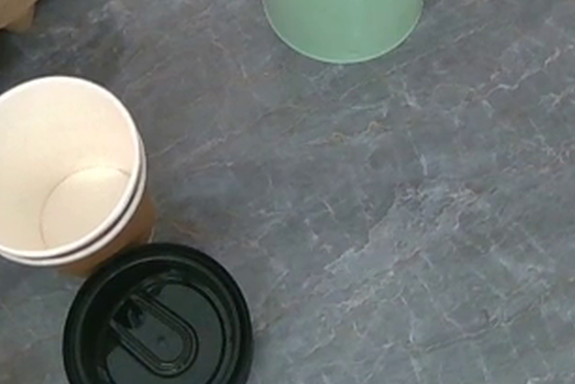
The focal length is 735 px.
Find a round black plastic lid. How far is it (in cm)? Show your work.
Pixel: (158, 339)
Edges: (62, 341), (252, 341)
Size in pixels = 252 - 62 = 190 px
Physical size ≈ 9.1 cm
Depth = focal length * physical size / size in pixels = 735 * 9.1 / 190 = 35.2 cm
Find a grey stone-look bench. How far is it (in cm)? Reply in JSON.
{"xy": [486, 216], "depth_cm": 41.6}
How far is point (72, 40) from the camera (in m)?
0.49
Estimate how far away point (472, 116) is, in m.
0.44
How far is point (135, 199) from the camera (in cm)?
33.8
